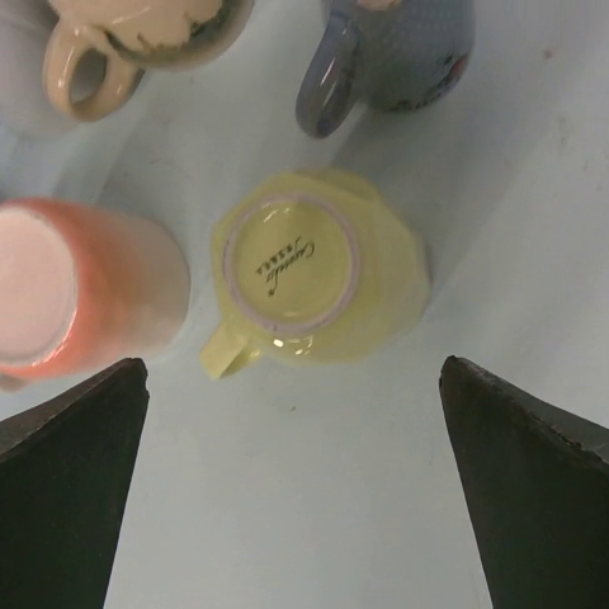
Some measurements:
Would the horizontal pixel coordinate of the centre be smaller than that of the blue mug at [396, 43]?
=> yes
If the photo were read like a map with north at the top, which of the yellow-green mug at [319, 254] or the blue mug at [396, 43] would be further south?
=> the yellow-green mug
